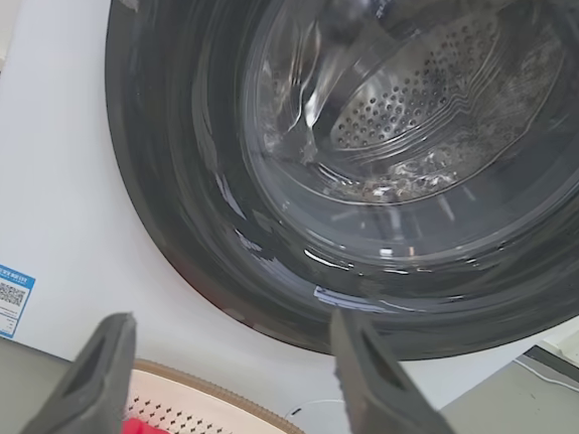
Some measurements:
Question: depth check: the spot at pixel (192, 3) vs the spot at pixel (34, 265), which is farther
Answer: The spot at pixel (34, 265)

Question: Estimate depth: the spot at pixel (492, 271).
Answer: 458 mm

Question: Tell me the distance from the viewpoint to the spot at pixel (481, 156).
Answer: 456 mm

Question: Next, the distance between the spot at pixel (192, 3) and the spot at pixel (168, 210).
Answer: 162 mm

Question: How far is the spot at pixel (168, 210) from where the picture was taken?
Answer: 407 mm

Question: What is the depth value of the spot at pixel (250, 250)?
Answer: 438 mm

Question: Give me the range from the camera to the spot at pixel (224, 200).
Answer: 415 mm

